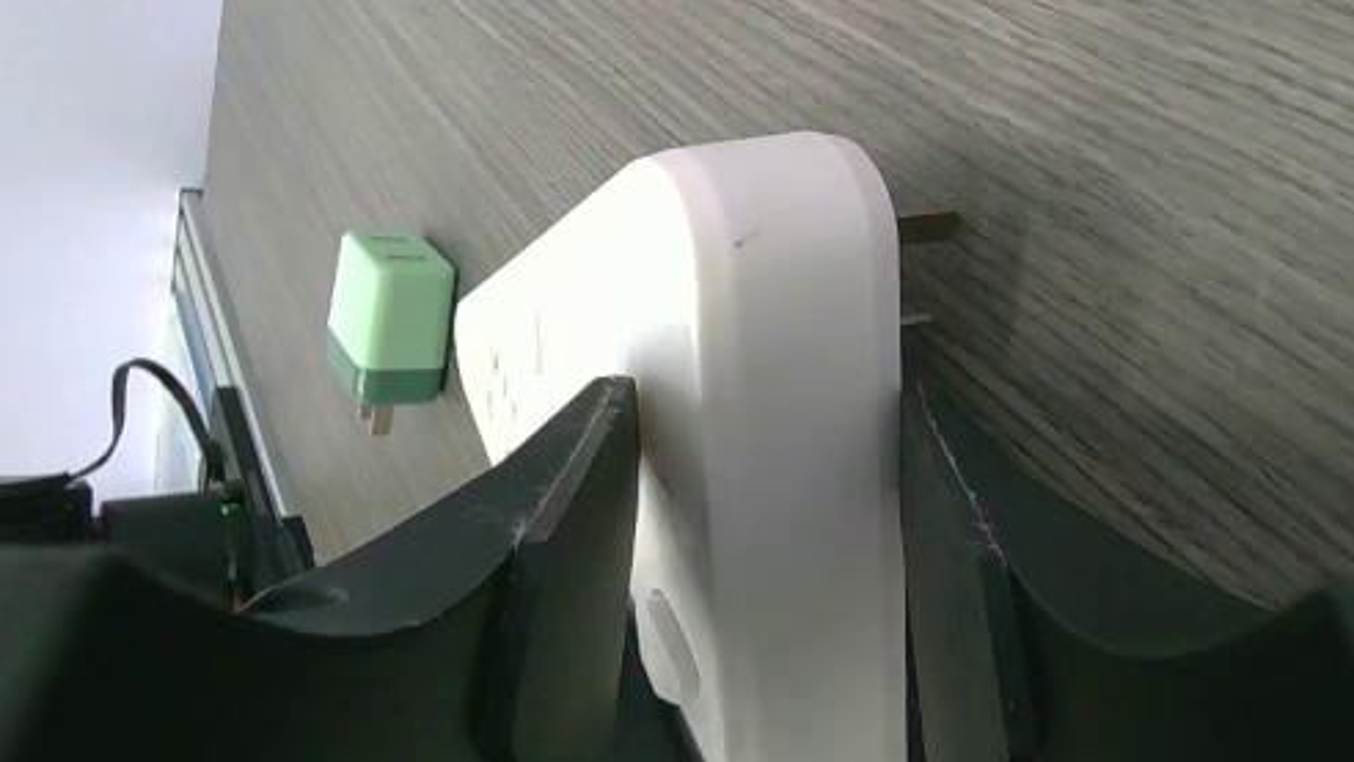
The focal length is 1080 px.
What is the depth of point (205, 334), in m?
0.66
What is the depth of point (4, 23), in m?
0.62
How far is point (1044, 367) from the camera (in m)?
0.15
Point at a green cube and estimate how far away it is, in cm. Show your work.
Position in the image: (389, 320)
Opposite edges: (380, 404), (398, 235)
Span in pixels = √((398 − 380)² + (404 − 235)²) = 170 px
Actual span ≈ 5.2 cm
Depth = focal length × actual span / span in pixels = 1080 × 5.2 / 170 = 33.0 cm
